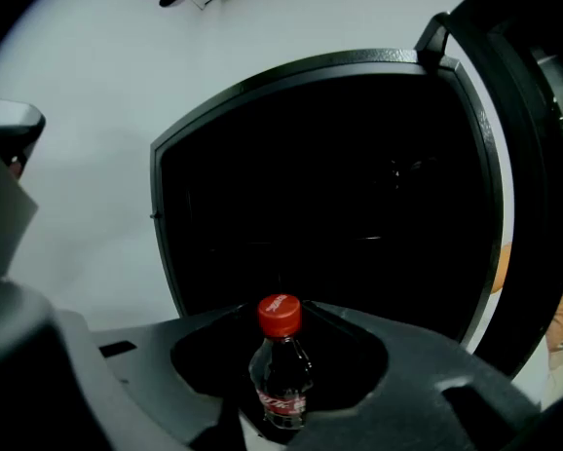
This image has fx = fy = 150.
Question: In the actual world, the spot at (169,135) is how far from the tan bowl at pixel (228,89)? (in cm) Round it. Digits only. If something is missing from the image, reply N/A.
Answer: N/A

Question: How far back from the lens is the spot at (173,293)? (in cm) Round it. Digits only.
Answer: 17

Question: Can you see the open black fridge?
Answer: yes

